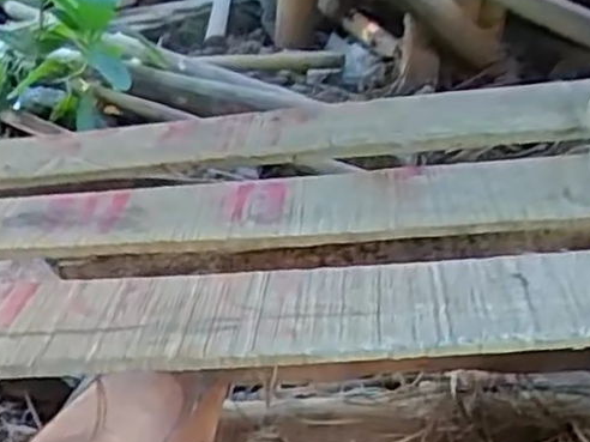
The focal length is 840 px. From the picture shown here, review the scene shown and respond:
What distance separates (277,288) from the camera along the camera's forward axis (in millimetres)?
450

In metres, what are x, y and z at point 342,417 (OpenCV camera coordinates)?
(0.043, 0.179, 0.772)

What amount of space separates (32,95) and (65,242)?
1.196 meters

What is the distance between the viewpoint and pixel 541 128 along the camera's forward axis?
61.0 centimetres

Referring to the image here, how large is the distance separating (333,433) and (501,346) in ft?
1.274

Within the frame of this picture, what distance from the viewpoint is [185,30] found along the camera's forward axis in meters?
1.995

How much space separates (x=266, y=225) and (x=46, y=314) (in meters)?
0.149

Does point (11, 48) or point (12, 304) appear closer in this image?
point (12, 304)

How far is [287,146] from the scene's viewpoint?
0.628 meters

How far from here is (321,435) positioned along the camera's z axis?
2.466ft

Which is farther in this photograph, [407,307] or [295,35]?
[295,35]

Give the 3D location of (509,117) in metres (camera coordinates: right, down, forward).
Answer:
(0.157, -0.076, 0.622)

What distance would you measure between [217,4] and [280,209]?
178.3cm

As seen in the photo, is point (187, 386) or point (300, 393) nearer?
point (187, 386)

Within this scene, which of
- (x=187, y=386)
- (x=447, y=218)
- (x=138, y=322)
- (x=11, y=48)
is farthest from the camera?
(x=11, y=48)

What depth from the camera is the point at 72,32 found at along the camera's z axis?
1.564 m

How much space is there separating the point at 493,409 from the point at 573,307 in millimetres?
380

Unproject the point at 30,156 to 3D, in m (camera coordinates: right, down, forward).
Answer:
(-0.212, -0.052, 0.670)

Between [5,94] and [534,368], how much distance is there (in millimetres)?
1177

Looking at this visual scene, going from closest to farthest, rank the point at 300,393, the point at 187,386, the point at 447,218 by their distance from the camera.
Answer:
the point at 447,218, the point at 187,386, the point at 300,393

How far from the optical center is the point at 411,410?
77.3 cm

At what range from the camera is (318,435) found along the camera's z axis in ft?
2.465

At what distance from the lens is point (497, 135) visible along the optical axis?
59.9 cm
